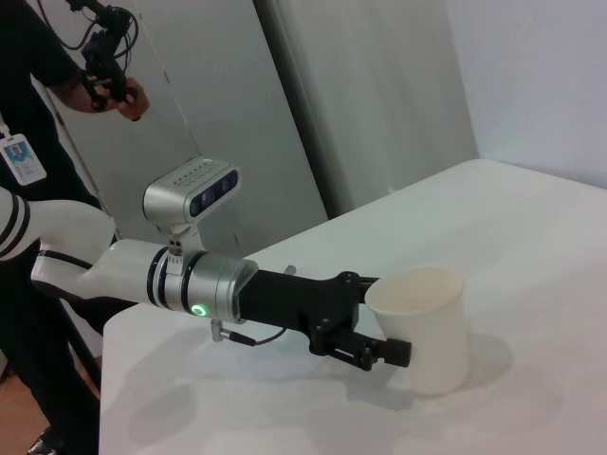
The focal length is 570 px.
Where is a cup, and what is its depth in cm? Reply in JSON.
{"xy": [424, 327], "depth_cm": 41.4}
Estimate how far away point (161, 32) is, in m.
2.122
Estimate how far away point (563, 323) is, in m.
0.484
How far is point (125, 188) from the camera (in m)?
2.239
